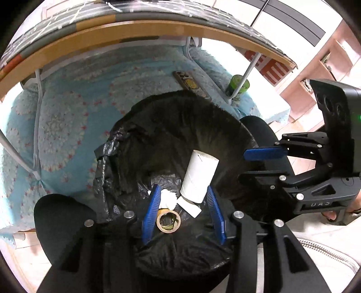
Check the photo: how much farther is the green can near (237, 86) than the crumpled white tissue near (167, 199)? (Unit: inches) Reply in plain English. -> The front-to-back separation from the crumpled white tissue near (167, 199) back to the green can near (237, 86) is 5.3 inches.
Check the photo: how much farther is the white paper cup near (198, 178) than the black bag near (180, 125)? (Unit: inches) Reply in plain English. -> The front-to-back separation from the black bag near (180, 125) back to the white paper cup near (198, 178) is 2.2 inches.
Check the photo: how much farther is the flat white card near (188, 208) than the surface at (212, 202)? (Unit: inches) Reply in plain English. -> The front-to-back separation from the surface at (212, 202) back to the flat white card near (188, 208) is 7.3 inches.
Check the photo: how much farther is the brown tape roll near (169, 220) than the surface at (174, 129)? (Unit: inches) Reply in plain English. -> The front-to-back separation from the surface at (174, 129) back to the brown tape roll near (169, 220) is 1.3 inches.
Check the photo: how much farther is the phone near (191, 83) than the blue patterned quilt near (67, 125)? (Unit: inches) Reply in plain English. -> The front-to-back separation from the blue patterned quilt near (67, 125) back to the phone near (191, 83) is 7.0 inches.
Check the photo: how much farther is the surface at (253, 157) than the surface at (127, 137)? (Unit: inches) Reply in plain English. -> The front-to-back separation from the surface at (127, 137) back to the surface at (253, 157) is 0.9 inches.
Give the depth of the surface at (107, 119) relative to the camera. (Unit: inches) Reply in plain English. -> In this image, the depth of the surface at (107, 119) is roughly 11.6 inches.
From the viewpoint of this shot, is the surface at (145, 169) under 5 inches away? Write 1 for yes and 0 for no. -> 0
